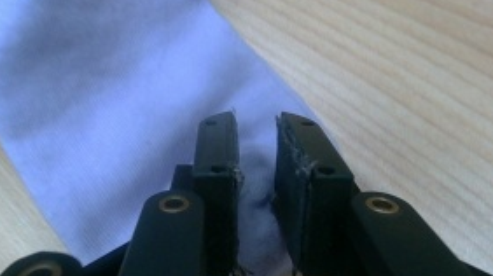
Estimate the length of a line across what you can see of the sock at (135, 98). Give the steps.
Real size ≈ 8.1 cm
Edge pixels: (21, 176), (234, 32)
Size in the image = √((234 - 21)² + (176 - 32)²) = 257 px
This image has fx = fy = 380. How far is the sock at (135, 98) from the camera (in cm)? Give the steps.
Depth = focal length × real size / size in the image = 380 × 8.1 / 257 = 12.0 cm
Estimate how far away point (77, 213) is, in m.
0.10
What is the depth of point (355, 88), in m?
0.14
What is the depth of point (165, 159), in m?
0.10
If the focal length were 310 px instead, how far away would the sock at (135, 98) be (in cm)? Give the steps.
Depth = focal length × real size / size in the image = 310 × 8.1 / 257 = 9.8 cm
